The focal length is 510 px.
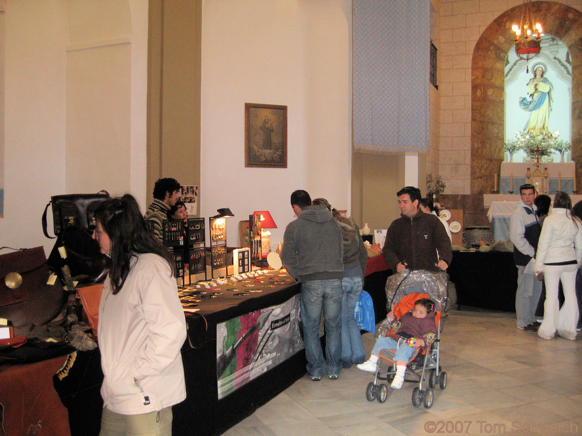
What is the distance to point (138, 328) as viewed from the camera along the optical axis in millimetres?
1921

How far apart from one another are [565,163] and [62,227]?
1273cm

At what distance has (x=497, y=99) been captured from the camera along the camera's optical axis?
13.9m

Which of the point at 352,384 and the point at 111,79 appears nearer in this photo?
the point at 352,384

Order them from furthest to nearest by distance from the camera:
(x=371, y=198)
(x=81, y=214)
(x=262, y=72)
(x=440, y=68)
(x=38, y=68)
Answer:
(x=440, y=68) → (x=371, y=198) → (x=262, y=72) → (x=38, y=68) → (x=81, y=214)

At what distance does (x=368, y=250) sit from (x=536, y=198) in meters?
2.09

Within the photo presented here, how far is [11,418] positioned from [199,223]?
2.25 m

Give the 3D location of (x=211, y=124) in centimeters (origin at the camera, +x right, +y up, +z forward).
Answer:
(-118, 138, 756)

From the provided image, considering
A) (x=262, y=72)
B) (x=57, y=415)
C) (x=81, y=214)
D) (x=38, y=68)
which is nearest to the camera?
(x=57, y=415)

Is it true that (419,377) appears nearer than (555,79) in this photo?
Yes

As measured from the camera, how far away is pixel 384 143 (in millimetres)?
9555

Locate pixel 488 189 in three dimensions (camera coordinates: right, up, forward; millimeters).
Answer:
(5241, 746, 13602)

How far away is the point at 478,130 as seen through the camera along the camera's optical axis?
13.6 m

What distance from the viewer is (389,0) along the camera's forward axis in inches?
372

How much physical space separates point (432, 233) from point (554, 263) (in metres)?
1.86

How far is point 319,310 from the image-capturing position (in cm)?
434

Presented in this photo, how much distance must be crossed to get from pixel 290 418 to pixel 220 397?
0.65 meters

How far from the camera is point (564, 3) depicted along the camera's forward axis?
13180 millimetres

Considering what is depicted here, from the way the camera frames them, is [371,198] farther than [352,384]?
Yes

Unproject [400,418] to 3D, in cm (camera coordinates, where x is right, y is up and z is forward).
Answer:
(80, -146, 373)

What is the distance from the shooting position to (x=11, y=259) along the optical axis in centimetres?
284

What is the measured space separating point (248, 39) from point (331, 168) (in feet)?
8.32

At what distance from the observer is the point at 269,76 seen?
26.4 feet
